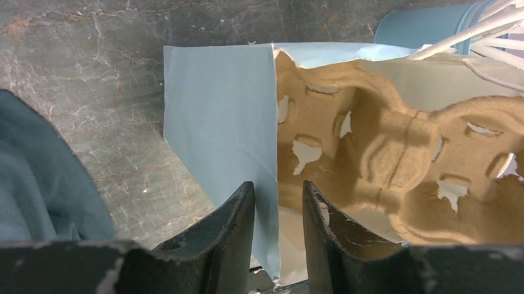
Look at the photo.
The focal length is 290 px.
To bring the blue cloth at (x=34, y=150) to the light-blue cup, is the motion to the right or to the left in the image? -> right
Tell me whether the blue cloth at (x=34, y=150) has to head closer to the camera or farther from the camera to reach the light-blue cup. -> farther
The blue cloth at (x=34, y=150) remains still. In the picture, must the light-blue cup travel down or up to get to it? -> down
